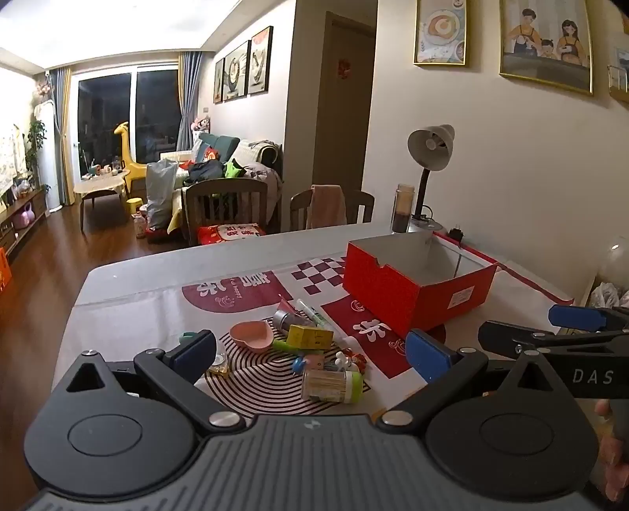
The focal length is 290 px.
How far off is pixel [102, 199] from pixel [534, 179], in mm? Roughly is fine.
4643mm
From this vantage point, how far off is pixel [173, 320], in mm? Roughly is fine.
499mm
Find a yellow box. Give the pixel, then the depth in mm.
[309, 337], 422mm
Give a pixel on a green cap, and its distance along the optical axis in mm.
[356, 387], 358mm
